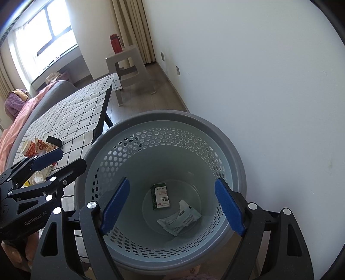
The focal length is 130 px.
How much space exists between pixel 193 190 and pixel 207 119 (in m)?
0.325

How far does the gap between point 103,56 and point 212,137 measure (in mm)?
2115

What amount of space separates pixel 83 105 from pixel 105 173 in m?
0.303

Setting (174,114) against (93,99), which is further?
(93,99)

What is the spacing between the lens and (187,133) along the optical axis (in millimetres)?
250

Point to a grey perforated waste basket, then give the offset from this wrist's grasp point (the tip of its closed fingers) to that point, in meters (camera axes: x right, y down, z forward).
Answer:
[239, 164], offset (0.087, -0.011, 0.030)

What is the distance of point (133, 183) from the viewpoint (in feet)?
1.127

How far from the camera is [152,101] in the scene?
1.057m

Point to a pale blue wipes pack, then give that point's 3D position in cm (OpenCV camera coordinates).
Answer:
(179,219), at (1.7, 20.4, 31.7)

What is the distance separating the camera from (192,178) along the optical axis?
0.350 meters

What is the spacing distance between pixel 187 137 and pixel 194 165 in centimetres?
7.9

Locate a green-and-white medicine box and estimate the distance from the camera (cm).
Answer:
(161, 196), 37.2 cm

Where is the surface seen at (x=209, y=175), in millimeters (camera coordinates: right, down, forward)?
(76, 65, 263)

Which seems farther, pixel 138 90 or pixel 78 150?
pixel 138 90

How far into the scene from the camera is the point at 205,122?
8.19 inches

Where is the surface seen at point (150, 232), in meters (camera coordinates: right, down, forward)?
(-0.064, 0.250, 0.313)

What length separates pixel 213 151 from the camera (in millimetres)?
219

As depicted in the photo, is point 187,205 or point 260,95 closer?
point 260,95

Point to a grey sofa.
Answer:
(45,99)

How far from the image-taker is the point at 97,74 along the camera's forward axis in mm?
1655

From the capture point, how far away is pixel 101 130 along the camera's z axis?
29.7 cm
